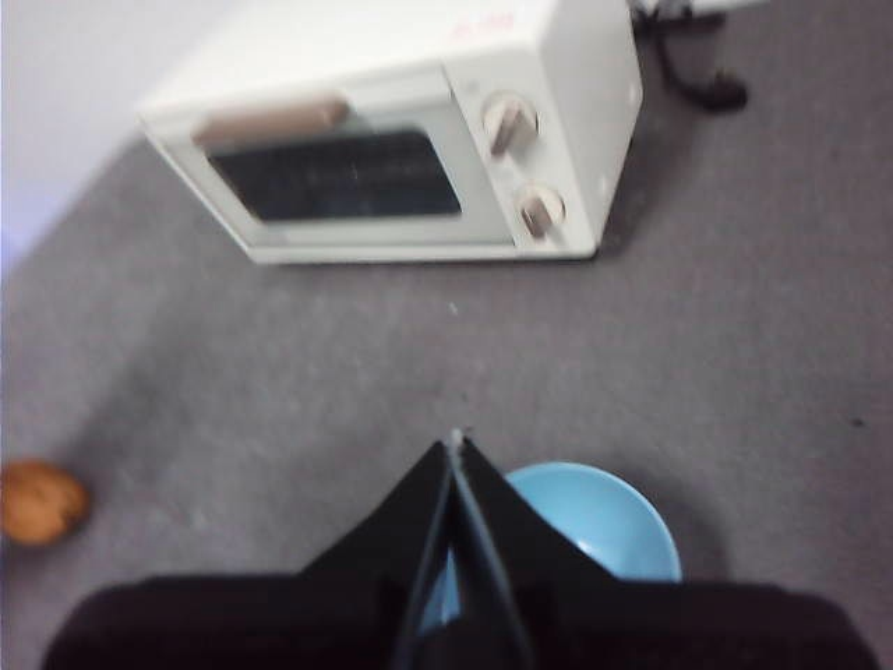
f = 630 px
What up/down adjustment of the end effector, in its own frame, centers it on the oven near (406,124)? 4.9 cm up.
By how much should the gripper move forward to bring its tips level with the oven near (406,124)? 34.6 cm.
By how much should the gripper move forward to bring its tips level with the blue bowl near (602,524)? 17.8 cm.
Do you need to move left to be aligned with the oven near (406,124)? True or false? True.
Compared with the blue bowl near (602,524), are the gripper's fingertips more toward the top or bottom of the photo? Top.
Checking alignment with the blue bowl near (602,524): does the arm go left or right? Right.
